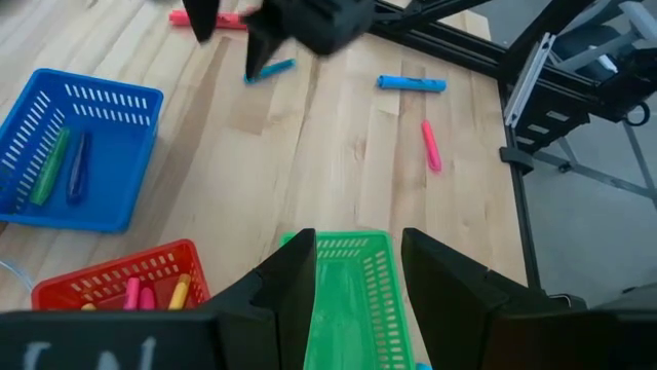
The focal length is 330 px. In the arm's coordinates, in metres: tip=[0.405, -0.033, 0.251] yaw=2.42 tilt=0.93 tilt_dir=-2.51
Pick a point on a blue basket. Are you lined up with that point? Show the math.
Blue basket: pixel (78, 102)
Going straight down, the gripper lands at: (268, 342)
Gap right in the picture ≈ -0.226 m
Gap up in the picture ≈ 0.217 m
Picture right, in the arm's axes = (cos(yaw), sin(yaw)) = (cos(2.42), sin(2.42)) = (-0.751, 0.661)
Picture up, in the arm's axes = (-sin(yaw), cos(yaw)) = (-0.661, -0.751)
Move = gap right × picture right + gap up × picture up = -0.226 × (-0.751, 0.661) + 0.217 × (-0.661, -0.751) = (0.026, -0.312) m
Goal = tip + move = (0.405, -0.033) + (0.026, -0.312) = (0.431, -0.345) m
Length of the move = √(0.026² + (-0.312)²) = 0.313 m
Lined up (within 0.02 m)? 0.313 ≥ 0.02, so no
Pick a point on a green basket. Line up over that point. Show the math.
Green basket: pixel (359, 340)
Going straight down, the gripper lands at: (268, 342)
Gap right in the picture ≈ 0.092 m
Gap up in the picture ≈ 0.003 m
Picture right, in the arm's axes = (cos(yaw), sin(yaw)) = (cos(2.42), sin(2.42)) = (-0.751, 0.661)
Picture up, in the arm's axes = (-sin(yaw), cos(yaw)) = (-0.661, -0.751)
Move = gap right × picture right + gap up × picture up = 0.092 × (-0.751, 0.661) + 0.003 × (-0.661, -0.751) = (-0.071, 0.059) m
Goal = tip + move = (0.405, -0.033) + (-0.071, 0.059) = (0.334, 0.026) m
Length of the move = √((-0.071)² + 0.059²) = 0.092 m
Lined up before the move (within 0.02 m)? 0.092 ≥ 0.02, so no
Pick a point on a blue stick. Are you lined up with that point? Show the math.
Blue stick: pixel (291, 63)
Going straight down, the gripper lands at: (268, 342)
Gap right in the picture ≈ -0.006 m, after correcting for the viewing angle (in raw pixels, the point is right of the landing spot)
Gap up in the picture ≈ 0.366 m
Picture right, in the arm's axes = (cos(yaw), sin(yaw)) = (cos(2.42), sin(2.42)) = (-0.751, 0.661)
Picture up, in the arm's axes = (-sin(yaw), cos(yaw)) = (-0.661, -0.751)
Move = gap right × picture right + gap up × picture up = -0.006 × (-0.751, 0.661) + 0.366 × (-0.661, -0.751) = (-0.237, -0.279) m
Goal = tip + move = (0.405, -0.033) + (-0.237, -0.279) = (0.168, -0.312) m
Length of the move = √((-0.237)² + (-0.279)²) = 0.366 m
Lined up (within 0.02 m)? 0.366 ≥ 0.02, so no
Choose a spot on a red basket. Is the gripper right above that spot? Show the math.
Red basket: pixel (92, 286)
Going straight down, the gripper lands at: (268, 342)
Gap right in the picture ≈ -0.152 m
Gap up in the picture ≈ 0.032 m
Picture right, in the arm's axes = (cos(yaw), sin(yaw)) = (cos(2.42), sin(2.42)) = (-0.751, 0.661)
Picture up, in the arm's axes = (-sin(yaw), cos(yaw)) = (-0.661, -0.751)
Move = gap right × picture right + gap up × picture up = -0.152 × (-0.751, 0.661) + 0.032 × (-0.661, -0.751) = (0.093, -0.125) m
Goal = tip + move = (0.405, -0.033) + (0.093, -0.125) = (0.498, -0.158) m
Length of the move = √(0.093² + (-0.125)²) = 0.156 m
Lined up (within 0.02 m)? 0.156 ≥ 0.02, so no
